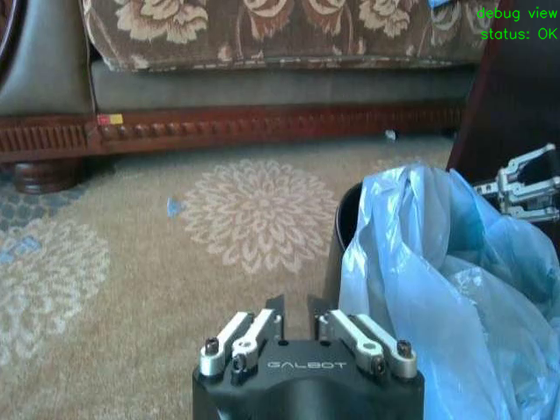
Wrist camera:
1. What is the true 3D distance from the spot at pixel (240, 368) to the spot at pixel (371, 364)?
55 mm
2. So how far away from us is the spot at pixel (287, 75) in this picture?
867 mm
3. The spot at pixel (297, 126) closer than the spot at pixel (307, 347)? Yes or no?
no
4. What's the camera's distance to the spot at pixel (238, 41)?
704 mm
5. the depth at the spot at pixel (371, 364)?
118 mm
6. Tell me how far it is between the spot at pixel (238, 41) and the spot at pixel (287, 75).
206 mm
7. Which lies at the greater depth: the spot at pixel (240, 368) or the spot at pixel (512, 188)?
the spot at pixel (512, 188)
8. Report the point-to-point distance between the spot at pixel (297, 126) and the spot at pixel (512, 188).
667 mm
